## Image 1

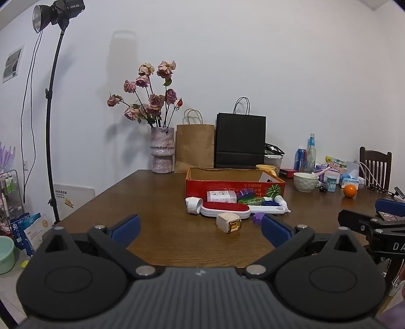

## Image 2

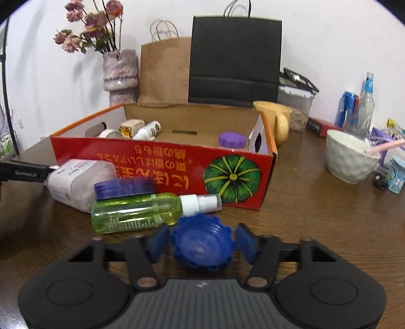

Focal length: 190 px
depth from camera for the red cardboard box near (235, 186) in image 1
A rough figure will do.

59 centimetres

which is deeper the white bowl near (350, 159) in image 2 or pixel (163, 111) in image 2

Pixel (163, 111) in image 2

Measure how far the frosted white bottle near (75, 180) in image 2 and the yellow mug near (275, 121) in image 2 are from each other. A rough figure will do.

36 centimetres

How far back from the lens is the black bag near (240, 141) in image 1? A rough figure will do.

94 centimetres

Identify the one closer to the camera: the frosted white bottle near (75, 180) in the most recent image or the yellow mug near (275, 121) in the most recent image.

The frosted white bottle

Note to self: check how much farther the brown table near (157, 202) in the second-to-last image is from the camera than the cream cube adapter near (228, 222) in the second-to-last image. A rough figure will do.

17 centimetres

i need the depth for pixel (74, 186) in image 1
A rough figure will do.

111 centimetres

